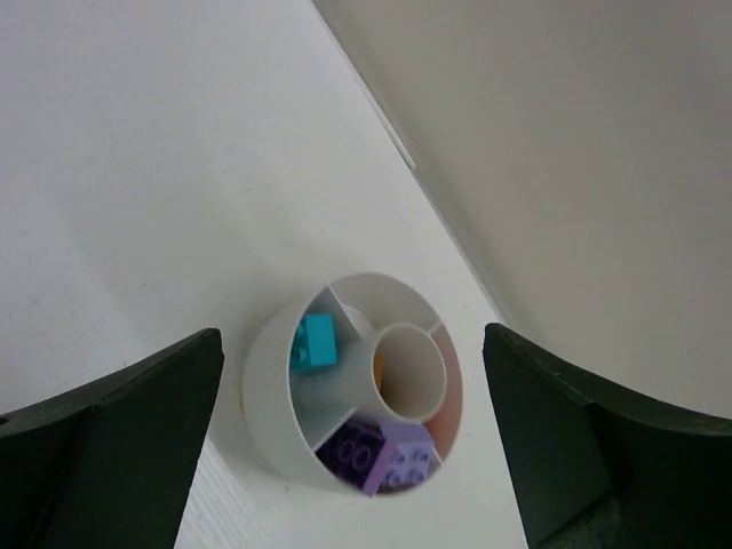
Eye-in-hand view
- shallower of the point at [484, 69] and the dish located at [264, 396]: The dish located at [264, 396].
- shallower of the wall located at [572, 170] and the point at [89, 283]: The point at [89, 283].
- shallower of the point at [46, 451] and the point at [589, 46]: The point at [46, 451].
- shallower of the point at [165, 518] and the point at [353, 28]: The point at [165, 518].
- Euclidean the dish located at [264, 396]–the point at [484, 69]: 15 inches.
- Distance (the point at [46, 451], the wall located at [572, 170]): 19 inches.
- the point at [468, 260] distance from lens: 22 inches.
